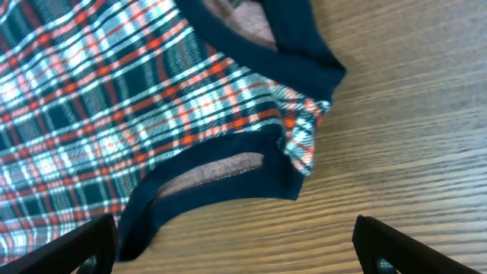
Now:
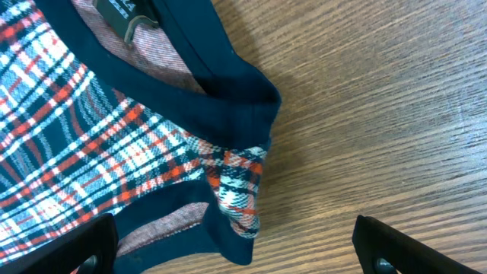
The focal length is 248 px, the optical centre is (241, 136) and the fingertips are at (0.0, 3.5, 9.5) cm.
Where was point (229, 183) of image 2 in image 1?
[303, 124]
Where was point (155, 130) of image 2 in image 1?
[233, 84]
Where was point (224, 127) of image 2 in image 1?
[308, 81]
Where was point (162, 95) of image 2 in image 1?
[256, 52]
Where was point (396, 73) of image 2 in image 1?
[432, 64]
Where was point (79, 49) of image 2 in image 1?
[187, 6]
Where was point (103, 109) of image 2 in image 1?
[191, 60]
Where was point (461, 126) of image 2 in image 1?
[473, 111]
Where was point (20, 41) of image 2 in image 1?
out of view
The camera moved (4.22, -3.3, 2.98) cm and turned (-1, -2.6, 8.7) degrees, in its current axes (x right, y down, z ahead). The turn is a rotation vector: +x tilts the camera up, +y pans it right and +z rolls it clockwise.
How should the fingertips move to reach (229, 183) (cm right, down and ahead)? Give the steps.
Match in image 1: (303, 124)
Lens distortion: small
Without the rotation = (303, 124) rotated by (1, 2.6, -8.7) degrees = (312, 109)
Disparity in x = 312 - 229 = 83 px
Pixels from centre = 312 - 241 = 71 px
Depth = (focal length * move right - pixels from centre * move ahead) / disparity = (248 * 4.22 - 71 * 2.98) / 83 = (1046.56 - 211.58) / 83 = 834.98 / 83 = 10.1 cm
Right of the camera = (x - centre x) * depth / focal length = (229 - 241) * 10.1 / 248 = -0.5 cm
Down from the camera = (y - centre y) * depth / focal length = (183 - 136) * 10.1 / 248 = 1.9 cm
Offset = (right, down, depth) - fingertips = (-0.5, 1.9, 10.1) - (0.0, 3.5, 9.5) = (-0.5, -1.6, 0.6) cm
Would closing now pinch that exact spot? maybe
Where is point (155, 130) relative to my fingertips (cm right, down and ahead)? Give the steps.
Match in image 1: (233, 84)
Lens distortion: small
Without the rotation = (233, 84) rotated by (1, 2.6, -8.7) degrees = (236, 81)
Disparity in x = 236 - 155 = 81 px
Pixels from centre = 236 - 241 = -5 px
Depth = (focal length * move right - pixels from centre * move ahead) / disparity = (248 * 4.22 - (-5) * 2.98) / 81 = (1046.56 - (-14.9)) / 81 = 1061.46 / 81 = 13.1 cm
Right of the camera = (x - centre x) * depth / focal length = (155 - 241) * 13.1 / 248 = -4.5 cm
Down from the camera = (y - centre y) * depth / focal length = (130 - 136) * 13.1 / 248 = -0.3 cm
Offset = (right, down, depth) - fingertips = (-4.5, -0.3, 13.1) - (0.0, 3.5, 9.5) = (-4.5, -3.8, 3.6) cm
Would closing now pinch that exact spot? no
